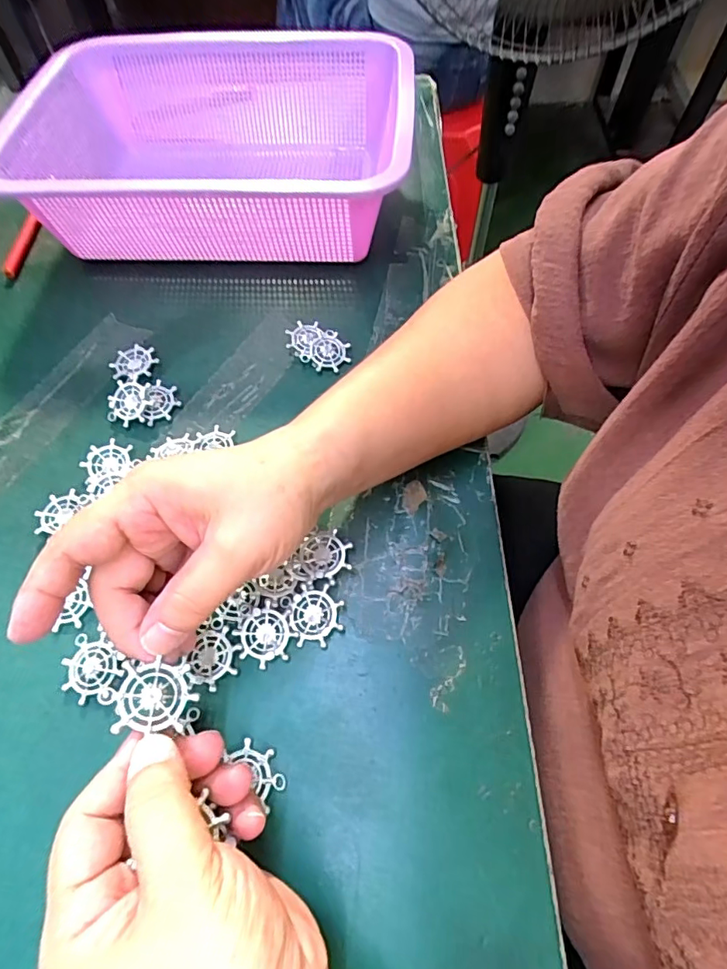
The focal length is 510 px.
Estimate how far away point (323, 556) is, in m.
0.28
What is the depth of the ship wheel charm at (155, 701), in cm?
19.9
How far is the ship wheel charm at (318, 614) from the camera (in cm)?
26.9
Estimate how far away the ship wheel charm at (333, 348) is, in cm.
35.9
